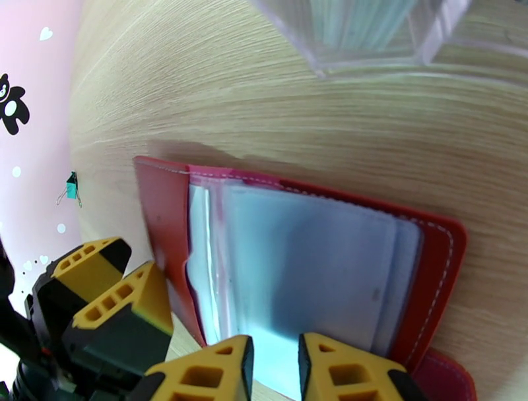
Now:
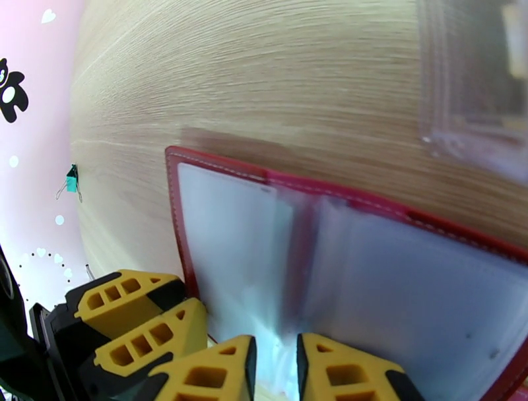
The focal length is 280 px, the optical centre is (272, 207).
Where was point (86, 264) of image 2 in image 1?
hidden
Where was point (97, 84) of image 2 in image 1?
[92, 91]
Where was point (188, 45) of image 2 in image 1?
[158, 44]
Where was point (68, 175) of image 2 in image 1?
[68, 181]
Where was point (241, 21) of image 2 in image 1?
[193, 19]
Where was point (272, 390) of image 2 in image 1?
hidden
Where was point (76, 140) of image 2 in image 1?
[75, 148]
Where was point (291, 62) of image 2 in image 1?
[224, 42]
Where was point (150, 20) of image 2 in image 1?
[132, 29]
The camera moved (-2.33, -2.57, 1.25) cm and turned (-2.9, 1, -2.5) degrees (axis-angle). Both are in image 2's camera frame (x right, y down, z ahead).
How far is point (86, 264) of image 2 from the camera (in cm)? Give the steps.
In image 1: hidden, so can't triangulate
Depth by eye ≈ 51.9 cm
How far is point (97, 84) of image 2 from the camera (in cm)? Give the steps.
In image 1: (92, 91)
Lens distortion: too large to triangulate
Depth by eye ≈ 21.7 cm
